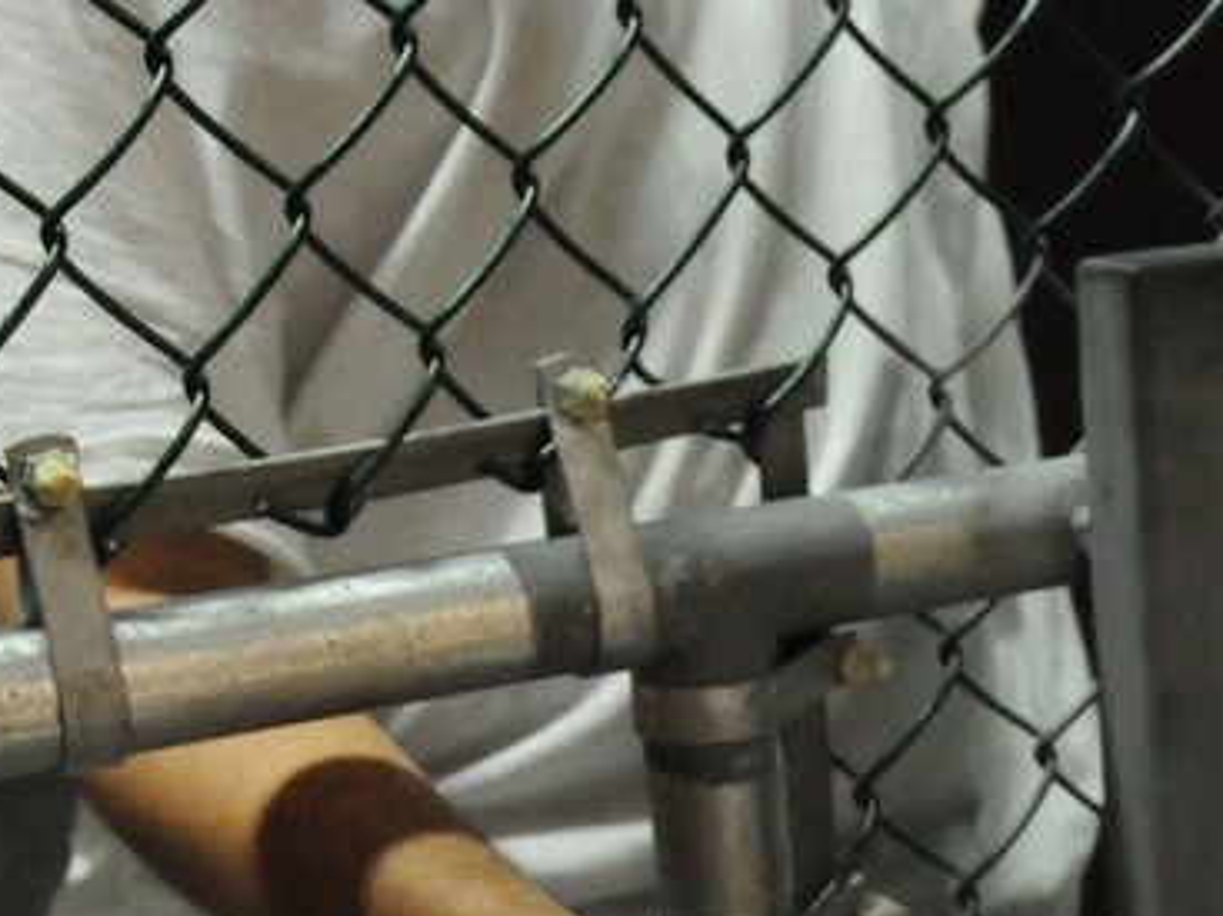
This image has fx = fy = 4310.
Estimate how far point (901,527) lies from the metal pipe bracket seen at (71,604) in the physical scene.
The distance of the metal pipe bracket seen at (71,604) from point (901,527) is about 0.25 m.
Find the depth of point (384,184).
In this image, the depth of point (384,184) is roughly 1.38 m.
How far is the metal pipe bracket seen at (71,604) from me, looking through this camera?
The distance between the camera and the metal pipe bracket seen at (71,604) comes out to 1.08 m.
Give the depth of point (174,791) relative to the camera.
Point (174,791) is at a depth of 1.32 m.
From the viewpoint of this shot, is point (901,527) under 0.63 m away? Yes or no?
No.
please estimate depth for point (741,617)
The distance from the camera to point (741,617) is 1.20 m.
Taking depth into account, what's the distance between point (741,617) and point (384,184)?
A string stretched from point (741,617) to point (384,184) would measure 0.27 m.
